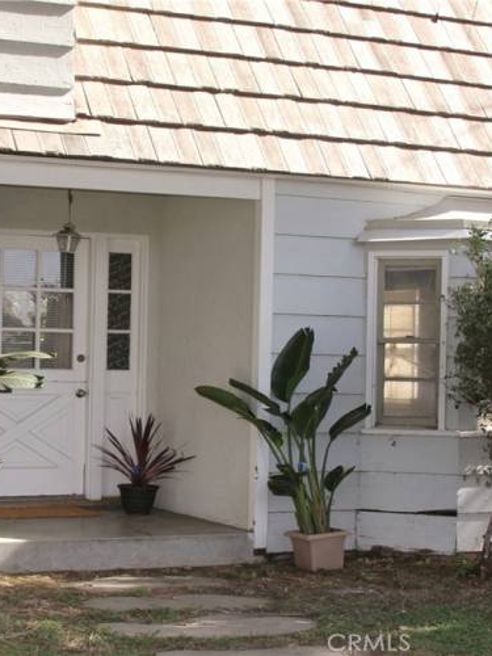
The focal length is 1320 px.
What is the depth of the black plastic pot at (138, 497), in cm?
970.3
